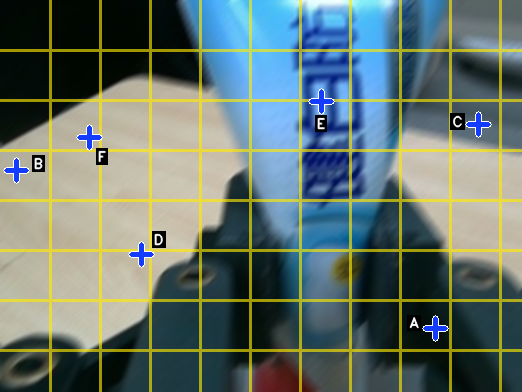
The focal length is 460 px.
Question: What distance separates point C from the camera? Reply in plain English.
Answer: Depth: 59.4 in.

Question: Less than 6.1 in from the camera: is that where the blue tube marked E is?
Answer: Yes

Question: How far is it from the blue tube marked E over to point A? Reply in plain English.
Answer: Close to 1.6 in.

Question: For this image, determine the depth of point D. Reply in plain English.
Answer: Somewhere near 12.0 in.

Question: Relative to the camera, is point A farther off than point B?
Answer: No

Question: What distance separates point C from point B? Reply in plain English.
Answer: Around 58.1 in.

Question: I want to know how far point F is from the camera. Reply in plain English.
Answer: Roughly 17.3 in from the viewpoint.

